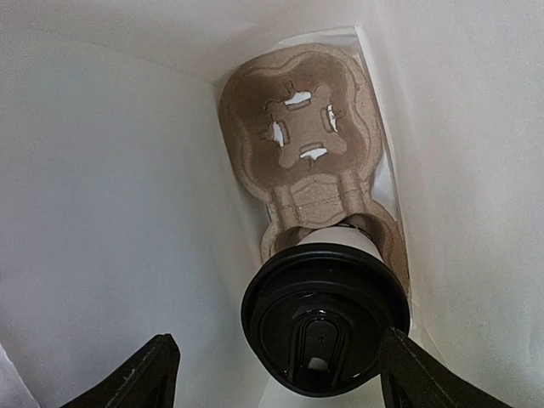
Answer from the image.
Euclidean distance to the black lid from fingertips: 54 millimetres
